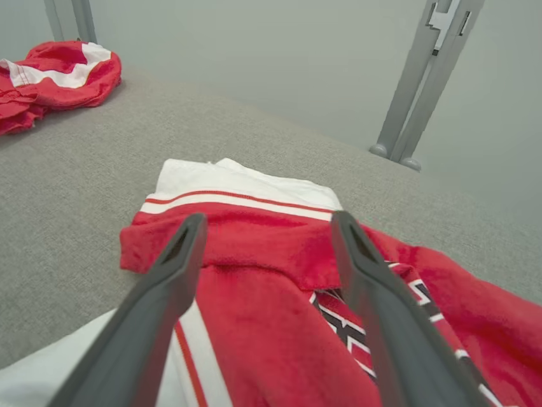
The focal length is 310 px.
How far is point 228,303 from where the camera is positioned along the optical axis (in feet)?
0.51

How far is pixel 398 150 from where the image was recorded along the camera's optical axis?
0.65 metres

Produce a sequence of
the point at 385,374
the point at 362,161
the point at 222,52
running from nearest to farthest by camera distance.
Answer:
the point at 385,374, the point at 362,161, the point at 222,52

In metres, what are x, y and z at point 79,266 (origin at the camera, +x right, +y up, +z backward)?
(-0.128, -0.043, -0.205)

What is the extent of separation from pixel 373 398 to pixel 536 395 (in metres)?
0.12

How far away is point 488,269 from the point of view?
9.72 inches

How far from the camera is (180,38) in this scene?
80.8 cm

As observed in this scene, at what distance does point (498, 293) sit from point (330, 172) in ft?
0.58

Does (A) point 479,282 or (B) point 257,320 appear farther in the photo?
(A) point 479,282

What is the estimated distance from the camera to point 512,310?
0.18 meters

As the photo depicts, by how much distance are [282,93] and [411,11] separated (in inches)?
11.92

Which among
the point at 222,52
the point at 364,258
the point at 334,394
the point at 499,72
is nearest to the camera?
the point at 364,258

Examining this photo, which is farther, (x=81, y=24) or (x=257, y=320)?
(x=81, y=24)

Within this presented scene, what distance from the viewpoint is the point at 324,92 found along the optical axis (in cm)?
67.5

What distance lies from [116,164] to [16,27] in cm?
91.6

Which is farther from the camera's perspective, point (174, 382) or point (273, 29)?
point (273, 29)

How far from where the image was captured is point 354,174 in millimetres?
330

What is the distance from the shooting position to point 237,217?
0.19 m

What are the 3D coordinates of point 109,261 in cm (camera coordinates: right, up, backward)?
(-11.0, -4.0, -21.0)

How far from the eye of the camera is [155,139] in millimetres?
328

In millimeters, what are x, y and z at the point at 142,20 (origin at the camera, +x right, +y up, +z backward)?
(-359, 514, -849)

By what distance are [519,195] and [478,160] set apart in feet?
0.30

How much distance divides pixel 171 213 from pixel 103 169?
0.13 m
